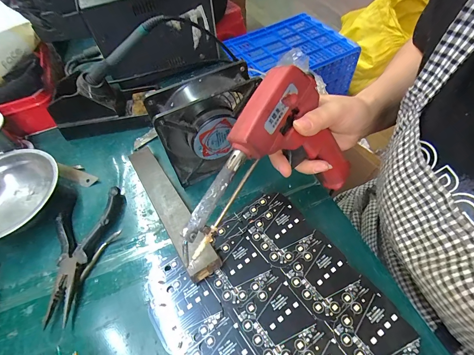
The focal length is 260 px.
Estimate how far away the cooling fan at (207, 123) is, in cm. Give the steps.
Edges: (154, 129), (260, 79)
True size ~ 13.9 cm
Size in the image = sqrt((260 - 154)**2 + (129 - 79)**2) = 117 px
Depth = focal length * true size / size in the image = 260 * 13.9 / 117 = 30.9 cm
